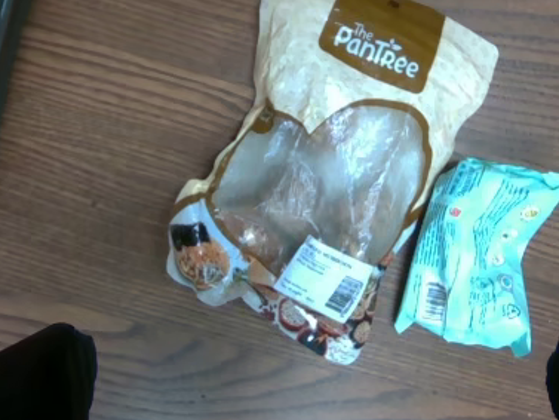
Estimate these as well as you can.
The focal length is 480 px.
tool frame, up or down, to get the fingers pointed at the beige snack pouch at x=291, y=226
down
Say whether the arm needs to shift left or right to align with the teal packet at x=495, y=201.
right
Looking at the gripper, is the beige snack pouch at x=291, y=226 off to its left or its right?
left
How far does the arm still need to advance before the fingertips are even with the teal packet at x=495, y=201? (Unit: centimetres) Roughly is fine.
18 centimetres
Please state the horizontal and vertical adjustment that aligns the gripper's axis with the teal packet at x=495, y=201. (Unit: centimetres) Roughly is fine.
right by 11 centimetres, down by 6 centimetres
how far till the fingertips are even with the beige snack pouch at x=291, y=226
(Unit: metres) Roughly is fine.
0.16 metres
